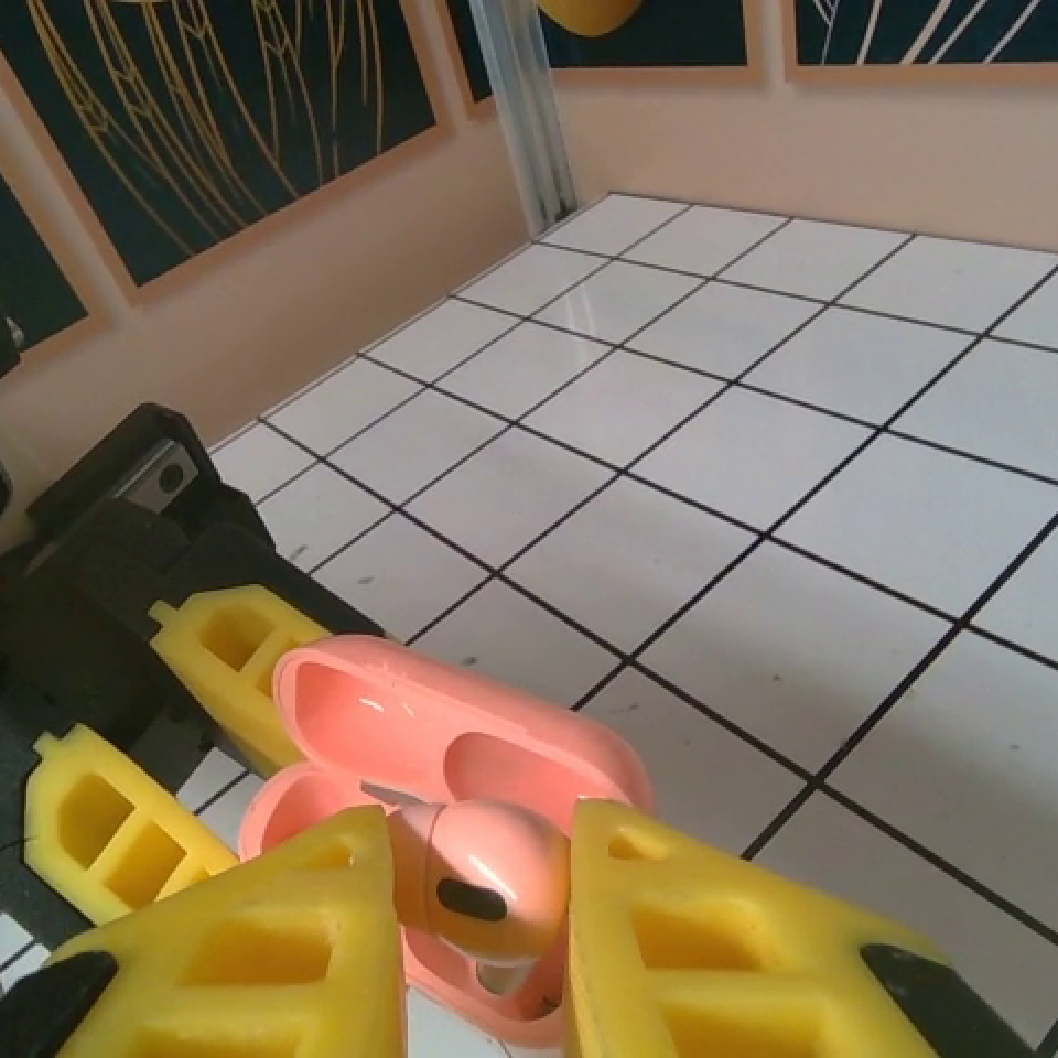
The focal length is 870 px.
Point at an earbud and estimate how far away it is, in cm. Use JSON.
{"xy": [483, 865], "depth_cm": 8.1}
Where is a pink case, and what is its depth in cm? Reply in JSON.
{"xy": [380, 715], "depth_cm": 12.6}
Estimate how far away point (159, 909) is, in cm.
7.0
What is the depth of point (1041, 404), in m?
0.447
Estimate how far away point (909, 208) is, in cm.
59.9
